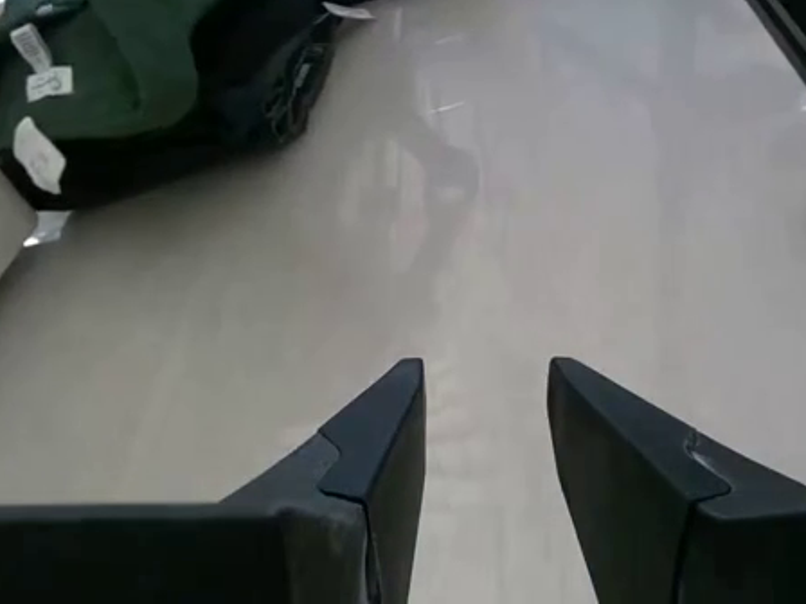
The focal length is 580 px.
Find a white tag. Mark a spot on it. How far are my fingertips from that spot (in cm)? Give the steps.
Where the fingertips would meet: pixel (485, 388), depth ≈ 11.0 cm
White tag: pixel (40, 157), depth ≈ 39.3 cm
Forward = object depth - fingertip depth = 39.3 - 11.0 = 28.3 cm
Right of the fingertips ≈ -27.7 cm
Down from the fingertips ≈ -10.7 cm
Straight-line distance = √(forward² + right² + down²) = √(28.3² + (-27.7)² + (-10.7)²) = 41.0 cm
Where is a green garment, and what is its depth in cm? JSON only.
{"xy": [116, 8], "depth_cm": 38.6}
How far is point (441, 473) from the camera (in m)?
0.284
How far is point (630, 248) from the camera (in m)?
0.339
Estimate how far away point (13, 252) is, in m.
0.479
